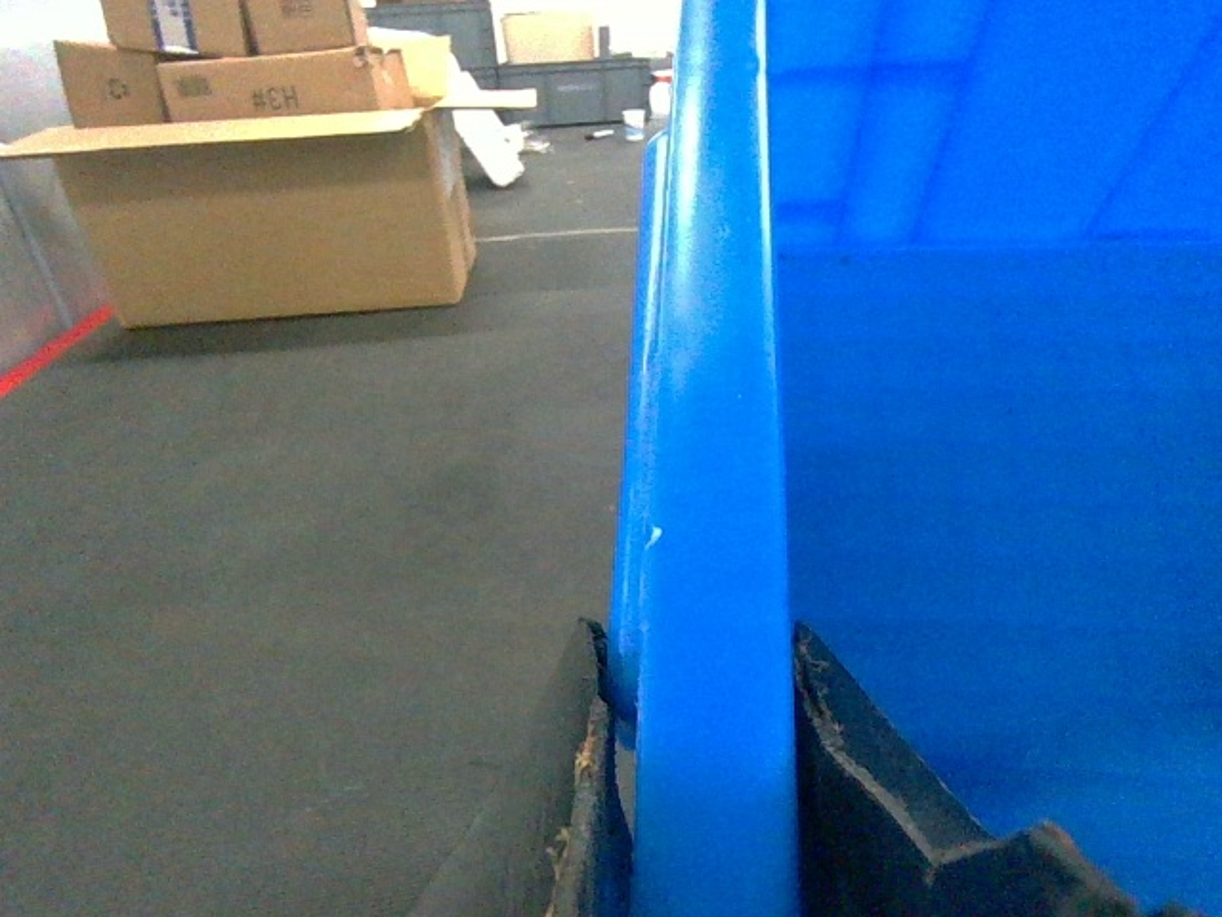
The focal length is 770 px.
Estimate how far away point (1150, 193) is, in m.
0.27
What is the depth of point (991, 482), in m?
0.26
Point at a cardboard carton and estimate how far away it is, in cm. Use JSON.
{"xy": [210, 37], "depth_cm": 94.2}
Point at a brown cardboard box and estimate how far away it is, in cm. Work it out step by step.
Position in the image: (111, 86)
Edge pixels: (63, 85), (157, 80)
Apparent size = √((157 - 63)² + (85 - 80)²) = 94 px
Physical size ≈ 11.6 cm
Depth = focal length · physical size / apparent size = 770 · 11.6 / 94 = 95.0 cm
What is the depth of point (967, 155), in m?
0.26
